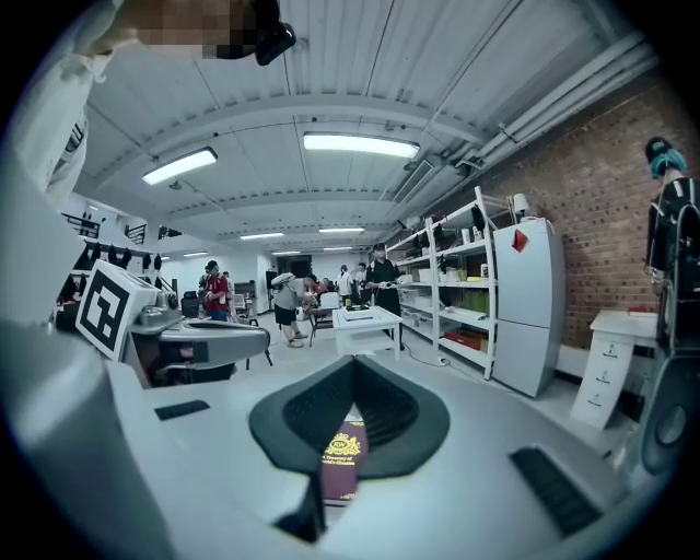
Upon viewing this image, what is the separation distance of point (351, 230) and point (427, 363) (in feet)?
11.366

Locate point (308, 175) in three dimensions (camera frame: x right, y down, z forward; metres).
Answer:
(-0.764, -1.619, 2.401)

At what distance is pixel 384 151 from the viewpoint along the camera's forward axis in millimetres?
1491

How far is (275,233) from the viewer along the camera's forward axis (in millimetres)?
3926

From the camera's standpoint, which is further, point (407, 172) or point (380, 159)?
point (407, 172)

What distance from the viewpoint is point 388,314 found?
1.574 meters

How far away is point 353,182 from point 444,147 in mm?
1584

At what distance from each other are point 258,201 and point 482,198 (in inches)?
137.98

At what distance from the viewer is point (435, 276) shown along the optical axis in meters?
2.202

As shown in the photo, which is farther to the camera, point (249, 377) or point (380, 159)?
point (380, 159)

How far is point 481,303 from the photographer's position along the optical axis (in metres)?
1.645

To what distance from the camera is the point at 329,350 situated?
2555 mm

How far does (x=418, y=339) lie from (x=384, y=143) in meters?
2.861

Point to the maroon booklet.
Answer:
(341, 465)

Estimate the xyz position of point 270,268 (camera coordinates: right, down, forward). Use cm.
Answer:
(-272.8, -19.7, 493.7)

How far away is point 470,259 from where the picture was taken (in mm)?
2177

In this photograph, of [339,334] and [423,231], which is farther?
[423,231]

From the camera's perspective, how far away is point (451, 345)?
1931 millimetres
